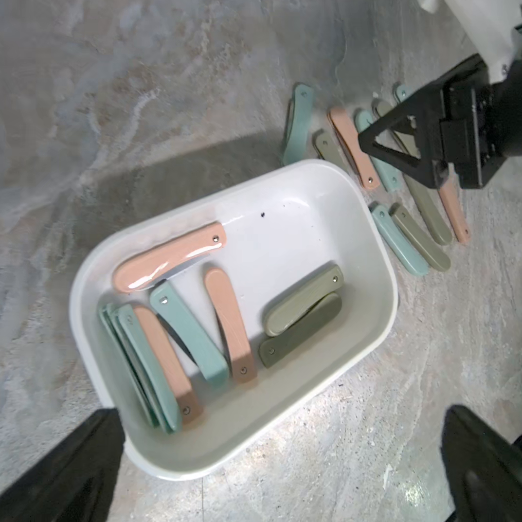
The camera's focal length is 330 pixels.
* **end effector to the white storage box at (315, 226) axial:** 10.0 inches
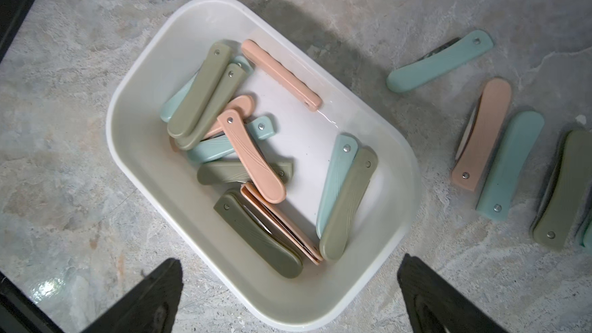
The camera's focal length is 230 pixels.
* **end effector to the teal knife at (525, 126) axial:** 5.0 inches
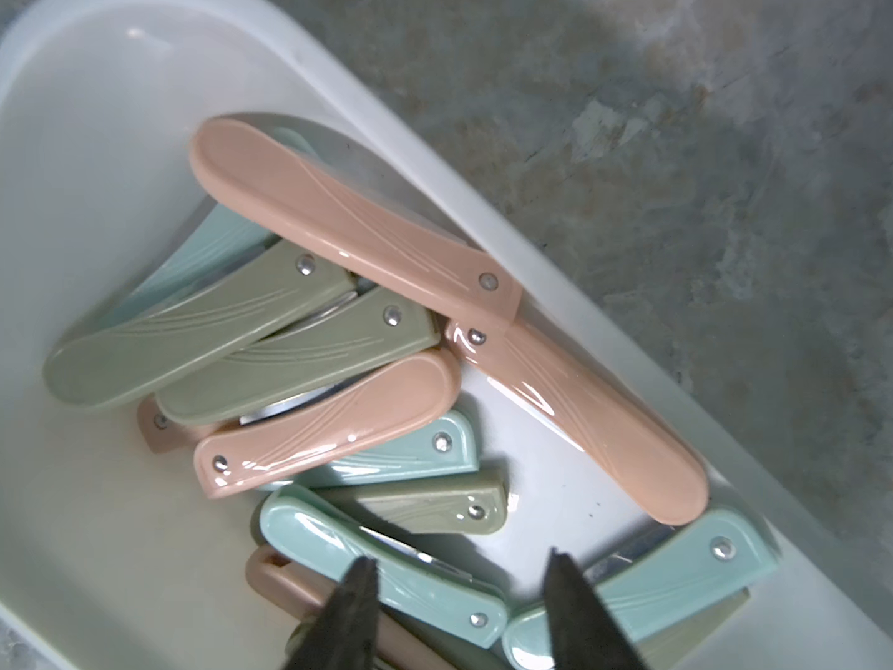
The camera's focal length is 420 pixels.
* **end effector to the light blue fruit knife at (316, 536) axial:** 1.6 inches
